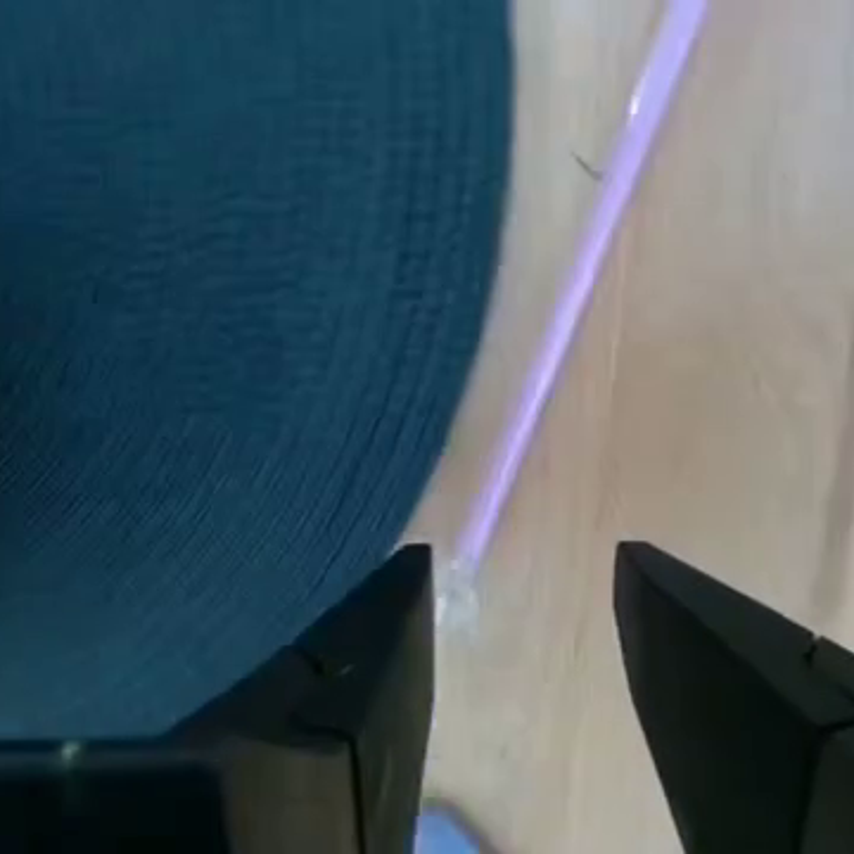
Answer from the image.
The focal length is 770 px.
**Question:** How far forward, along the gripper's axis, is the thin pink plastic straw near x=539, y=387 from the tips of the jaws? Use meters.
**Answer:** Estimated 0.060m.

